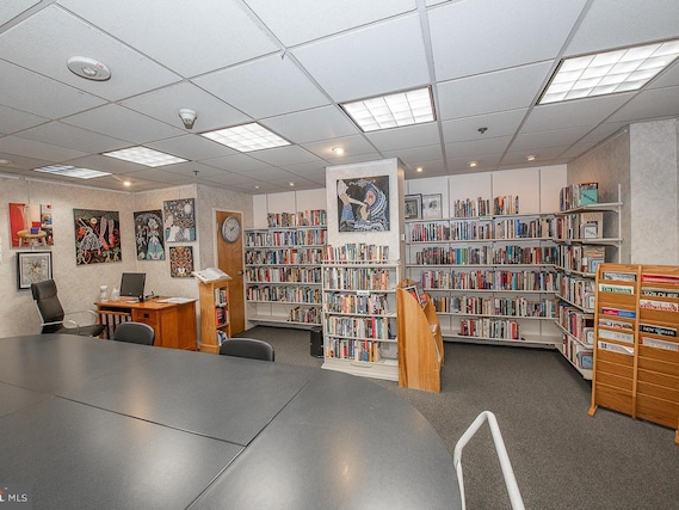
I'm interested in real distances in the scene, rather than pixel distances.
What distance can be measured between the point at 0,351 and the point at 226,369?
1.90 meters

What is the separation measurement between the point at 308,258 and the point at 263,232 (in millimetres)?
1200

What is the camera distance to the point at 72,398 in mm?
1446

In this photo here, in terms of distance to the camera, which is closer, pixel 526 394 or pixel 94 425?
pixel 94 425

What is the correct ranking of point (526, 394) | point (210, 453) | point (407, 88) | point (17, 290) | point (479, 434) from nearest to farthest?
point (210, 453), point (407, 88), point (479, 434), point (526, 394), point (17, 290)

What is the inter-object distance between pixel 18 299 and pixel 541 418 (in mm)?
6420

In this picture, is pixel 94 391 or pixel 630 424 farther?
pixel 630 424

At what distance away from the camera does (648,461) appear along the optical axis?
2143 millimetres

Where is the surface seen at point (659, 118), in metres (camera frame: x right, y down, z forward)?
(2.92, -1.25, 2.71)

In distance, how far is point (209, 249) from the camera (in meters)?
4.98

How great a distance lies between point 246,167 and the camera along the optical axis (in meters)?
3.86

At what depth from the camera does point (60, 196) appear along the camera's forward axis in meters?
4.25

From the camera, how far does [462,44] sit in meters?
1.57

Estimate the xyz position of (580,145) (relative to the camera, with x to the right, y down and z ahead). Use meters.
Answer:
(2.82, -1.29, 3.45)

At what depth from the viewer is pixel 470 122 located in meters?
2.64

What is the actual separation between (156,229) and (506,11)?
18.1 ft

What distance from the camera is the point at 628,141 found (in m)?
2.88

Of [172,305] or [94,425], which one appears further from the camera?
[172,305]

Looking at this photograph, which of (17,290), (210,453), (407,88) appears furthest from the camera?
(17,290)

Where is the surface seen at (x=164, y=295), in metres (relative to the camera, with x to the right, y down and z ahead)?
(-3.11, 0.72, 4.97)

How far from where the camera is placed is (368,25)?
4.62 feet

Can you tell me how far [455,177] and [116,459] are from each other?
5.18 m

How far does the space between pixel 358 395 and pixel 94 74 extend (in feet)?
7.77
